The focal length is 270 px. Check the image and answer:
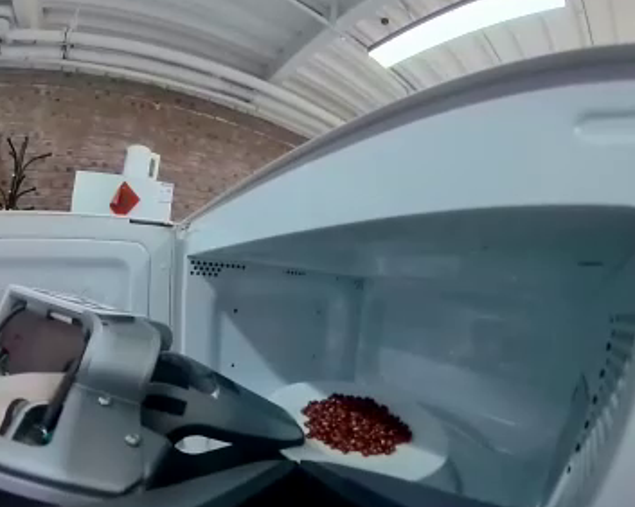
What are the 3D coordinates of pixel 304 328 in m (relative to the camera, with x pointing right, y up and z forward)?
(-0.016, -0.094, 0.334)

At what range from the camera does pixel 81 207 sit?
105.9 centimetres

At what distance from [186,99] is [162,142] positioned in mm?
427

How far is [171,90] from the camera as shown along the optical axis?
1905mm

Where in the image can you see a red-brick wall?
(62, 142)

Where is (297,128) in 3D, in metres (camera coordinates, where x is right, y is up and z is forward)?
(-0.167, 1.166, 2.522)

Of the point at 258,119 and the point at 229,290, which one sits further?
the point at 258,119

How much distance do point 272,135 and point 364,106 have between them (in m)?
0.943

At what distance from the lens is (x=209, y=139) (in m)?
2.092

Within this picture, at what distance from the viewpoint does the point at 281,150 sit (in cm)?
250.7

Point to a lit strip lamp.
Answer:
[468,20]

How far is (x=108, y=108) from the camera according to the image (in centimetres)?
160.6

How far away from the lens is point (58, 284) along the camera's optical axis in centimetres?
16.7

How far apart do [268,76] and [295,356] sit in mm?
2391

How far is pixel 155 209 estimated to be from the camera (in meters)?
1.293

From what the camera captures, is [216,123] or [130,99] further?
[216,123]

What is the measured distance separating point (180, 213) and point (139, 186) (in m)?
0.690

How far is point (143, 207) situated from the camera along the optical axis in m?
1.252

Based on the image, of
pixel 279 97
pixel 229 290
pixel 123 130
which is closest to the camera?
pixel 229 290
